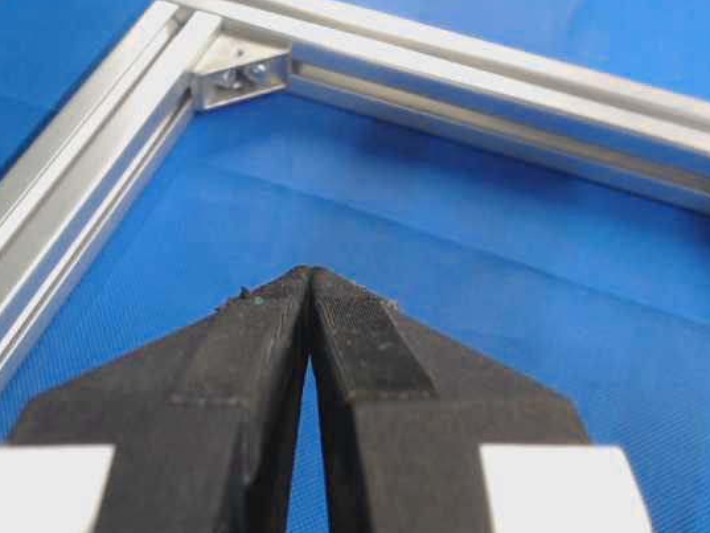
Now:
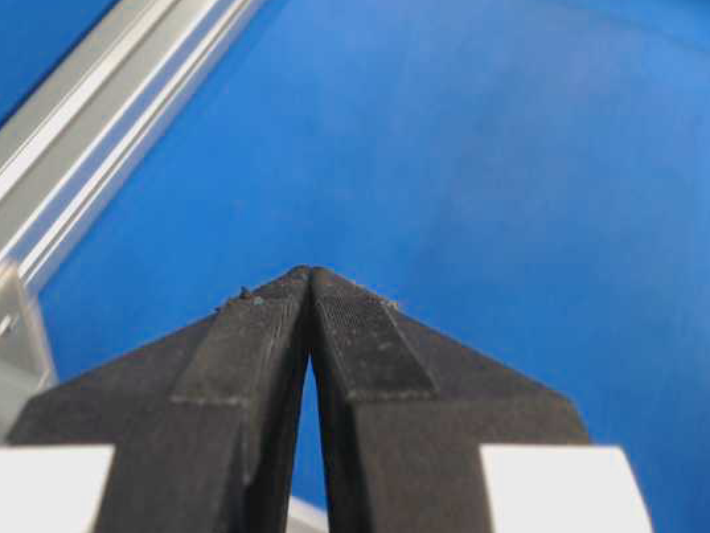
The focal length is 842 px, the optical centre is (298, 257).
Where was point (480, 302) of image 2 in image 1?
out of view
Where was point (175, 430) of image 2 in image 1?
on the gripper
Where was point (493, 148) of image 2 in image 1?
hidden
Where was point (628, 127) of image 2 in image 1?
hidden
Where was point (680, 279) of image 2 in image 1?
out of view
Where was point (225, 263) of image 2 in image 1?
out of view
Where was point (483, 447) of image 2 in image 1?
on the gripper
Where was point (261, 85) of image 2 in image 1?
hidden
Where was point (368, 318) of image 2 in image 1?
on the gripper
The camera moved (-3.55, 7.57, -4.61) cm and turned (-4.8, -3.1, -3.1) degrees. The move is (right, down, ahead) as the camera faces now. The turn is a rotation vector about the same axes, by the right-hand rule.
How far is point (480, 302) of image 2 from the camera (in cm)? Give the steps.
Same point in image 1: out of view, so can't triangulate
Depth ≈ 26.0 cm
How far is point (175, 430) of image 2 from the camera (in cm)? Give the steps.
Same point in image 1: it moves with the camera, so can't triangulate
Depth ≈ 7.2 cm
